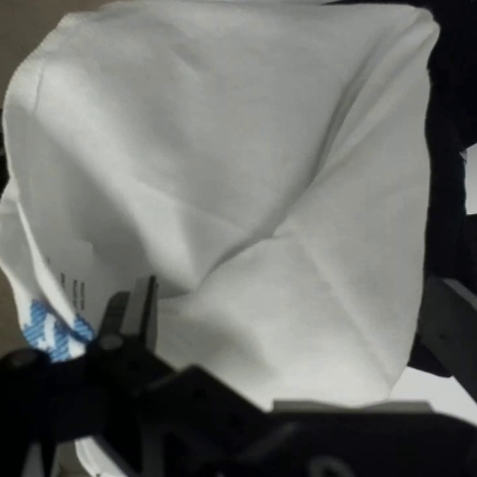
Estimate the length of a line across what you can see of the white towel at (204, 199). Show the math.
Physical span ≈ 16.8 cm
Edges: (5, 189), (425, 212)
Span in the image = √((425 − 5)² + (212 − 189)²) = 421 px
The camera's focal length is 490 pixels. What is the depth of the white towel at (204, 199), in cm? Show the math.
Depth = focal length × physical span / span in the image = 490 × 16.8 / 421 = 19.6 cm
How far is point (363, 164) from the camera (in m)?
0.178
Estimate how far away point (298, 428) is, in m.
0.081
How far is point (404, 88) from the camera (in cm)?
18.8
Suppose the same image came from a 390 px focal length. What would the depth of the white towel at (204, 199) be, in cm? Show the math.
Depth = focal length × physical span / span in the image = 390 × 16.8 / 421 = 15.6 cm
